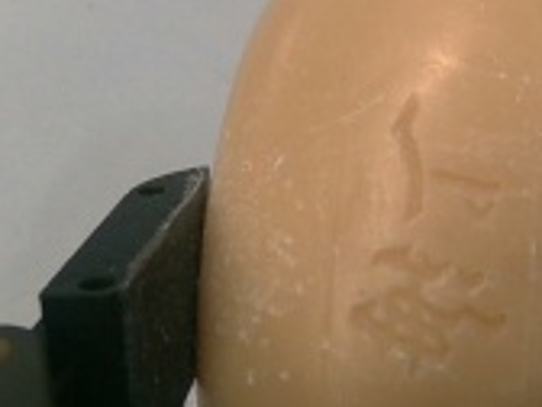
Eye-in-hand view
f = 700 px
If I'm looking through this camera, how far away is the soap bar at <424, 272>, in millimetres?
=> 77
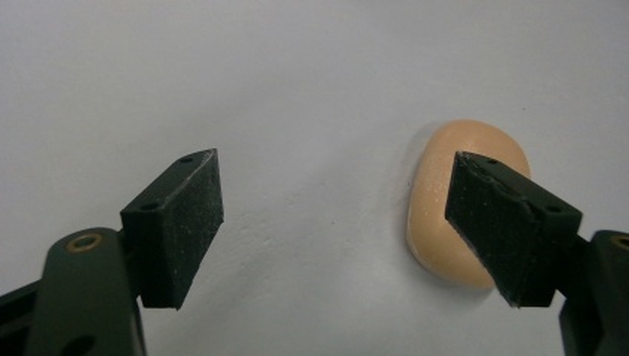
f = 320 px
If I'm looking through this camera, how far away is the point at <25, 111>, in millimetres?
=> 171
